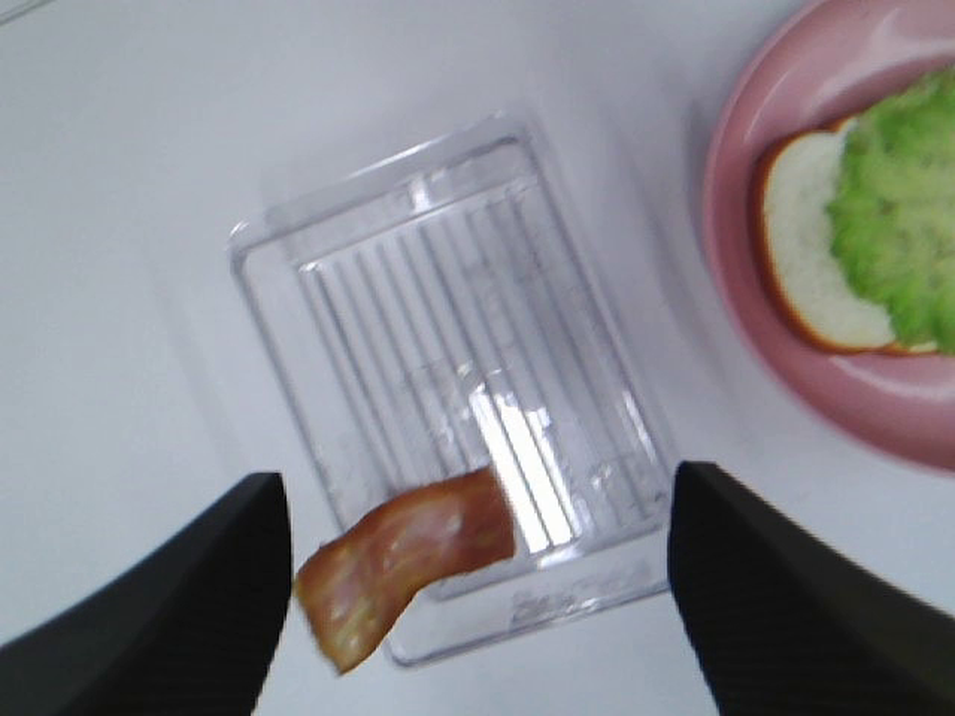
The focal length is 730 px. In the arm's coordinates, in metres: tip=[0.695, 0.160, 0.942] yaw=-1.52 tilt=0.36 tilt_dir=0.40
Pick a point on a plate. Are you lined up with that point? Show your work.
Plate: at (846, 52)
Where the gripper would land: (525, 383)
Error right in the image ≈ 0.129 m
Error up in the image ≈ 0.141 m
Image right, in the arm's axes = (cos(yaw), sin(yaw)) = (cos(-1.52), sin(-1.52)) = (0.051, -0.999)
Image up, in the arm's axes = (-sin(yaw), cos(yaw)) = (0.999, 0.051)
Move = error right * image right + error up * image up = 0.129 * (0.051, -0.999) + 0.141 * (0.999, 0.051) = (0.147, -0.122) m
Target = tip + move = (0.695, 0.160) + (0.147, -0.122) = (0.842, 0.038) m
Distance to move = sqrt(0.147^2 + (-0.122)^2) = 0.191 m
Lined up (within 0.02 m)? 0.191 >= 0.02, so no
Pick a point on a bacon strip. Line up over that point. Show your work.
Bacon strip: at (449, 528)
Where the gripper would land: (525, 383)
Error right in the image ≈ -0.032 m
Error up in the image ≈ -0.066 m
Image right, in the arm's axes = (cos(yaw), sin(yaw)) = (cos(-1.52), sin(-1.52)) = (0.051, -0.999)
Image up, in the arm's axes = (-sin(yaw), cos(yaw)) = (0.999, 0.051)
Move = error right * image right + error up * image up = -0.032 * (0.051, -0.999) + (-0.066) * (0.999, 0.051) = (-0.068, 0.029) m
Target = tip + move = (0.695, 0.160) + (-0.068, 0.029) = (0.627, 0.189) m
Distance to move = sqrt((-0.068)^2 + 0.029^2) = 0.074 m
Lined up before the move (within 0.02 m)? 0.074 >= 0.02, so no
